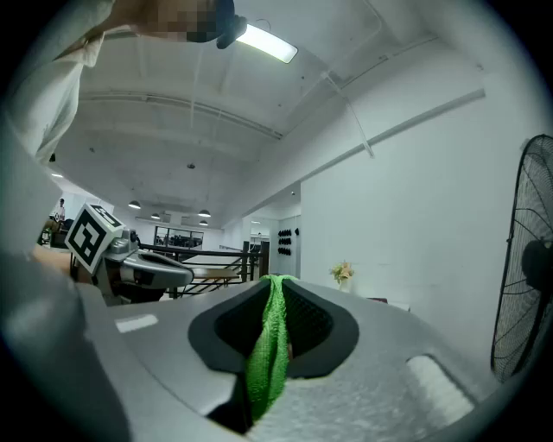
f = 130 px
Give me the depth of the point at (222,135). 8.6ft
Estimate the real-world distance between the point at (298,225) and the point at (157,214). 21.9ft
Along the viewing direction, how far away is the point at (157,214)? 16.7ft
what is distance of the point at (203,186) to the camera 15.7ft
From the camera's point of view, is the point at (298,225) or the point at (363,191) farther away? the point at (298,225)
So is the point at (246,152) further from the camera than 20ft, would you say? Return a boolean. false
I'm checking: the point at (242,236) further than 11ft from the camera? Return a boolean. true
